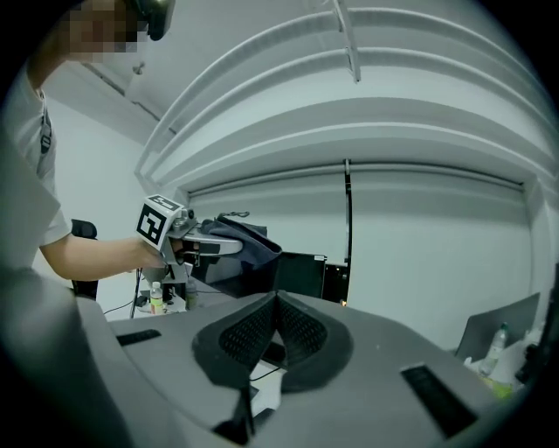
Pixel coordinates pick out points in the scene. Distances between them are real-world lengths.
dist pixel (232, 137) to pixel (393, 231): 119.5 centimetres.
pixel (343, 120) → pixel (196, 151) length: 123.2 centimetres.
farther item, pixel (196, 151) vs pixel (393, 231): Pixel (196, 151).
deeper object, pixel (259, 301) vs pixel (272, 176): Pixel (272, 176).
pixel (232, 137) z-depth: 85.6 centimetres.
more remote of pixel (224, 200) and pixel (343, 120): Pixel (224, 200).
